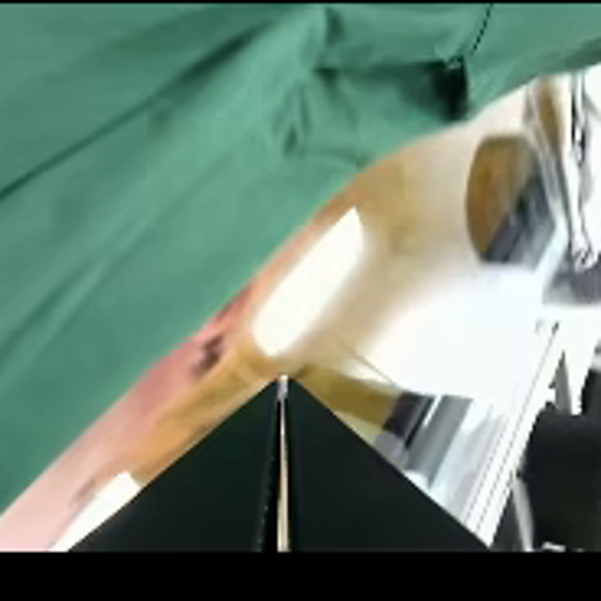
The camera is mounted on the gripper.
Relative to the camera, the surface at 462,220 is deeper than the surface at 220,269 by 280 millimetres.
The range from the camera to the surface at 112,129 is 288 millimetres.
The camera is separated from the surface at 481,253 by 680 millimetres.
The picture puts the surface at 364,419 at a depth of 516 millimetres.
